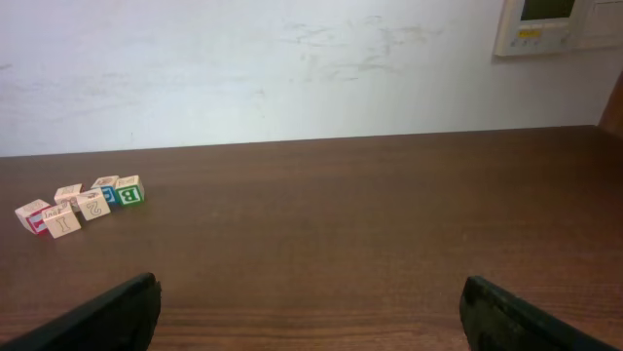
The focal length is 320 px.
Check the distance from my fingertips to the green-lettered block. Give it in millimetres. 437
